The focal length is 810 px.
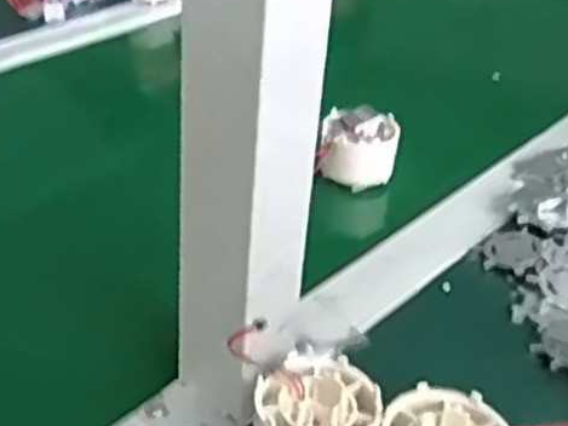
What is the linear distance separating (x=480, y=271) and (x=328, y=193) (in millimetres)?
125

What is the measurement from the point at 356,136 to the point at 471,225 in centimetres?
9.6

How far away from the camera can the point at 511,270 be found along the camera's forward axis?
1.610ft

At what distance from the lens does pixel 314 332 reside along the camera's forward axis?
0.436m

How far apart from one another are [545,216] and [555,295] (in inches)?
2.89

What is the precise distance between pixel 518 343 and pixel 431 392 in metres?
0.114

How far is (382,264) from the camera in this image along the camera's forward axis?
498 millimetres

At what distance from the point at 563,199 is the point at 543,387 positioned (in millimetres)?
156

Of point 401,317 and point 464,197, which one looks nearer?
point 401,317

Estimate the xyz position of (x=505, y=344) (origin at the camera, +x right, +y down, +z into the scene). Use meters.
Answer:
(0.116, 0.070, 0.451)

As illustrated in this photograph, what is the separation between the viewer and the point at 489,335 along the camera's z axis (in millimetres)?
458

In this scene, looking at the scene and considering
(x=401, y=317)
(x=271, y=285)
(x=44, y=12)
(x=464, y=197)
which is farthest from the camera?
(x=44, y=12)

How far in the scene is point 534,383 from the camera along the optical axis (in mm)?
426

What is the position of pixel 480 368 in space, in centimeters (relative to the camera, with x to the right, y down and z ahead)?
(10.1, 8.1, 44.0)

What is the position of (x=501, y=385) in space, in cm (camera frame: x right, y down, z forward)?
(10.8, 8.7, 42.7)

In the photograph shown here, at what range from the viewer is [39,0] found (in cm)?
85.1

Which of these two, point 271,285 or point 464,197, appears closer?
point 271,285

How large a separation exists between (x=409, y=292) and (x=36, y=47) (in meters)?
0.441

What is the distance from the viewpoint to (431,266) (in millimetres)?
502

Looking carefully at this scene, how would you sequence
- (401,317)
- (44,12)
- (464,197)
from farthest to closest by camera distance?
1. (44,12)
2. (464,197)
3. (401,317)

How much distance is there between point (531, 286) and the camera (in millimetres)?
479

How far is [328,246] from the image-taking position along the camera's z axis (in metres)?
0.579
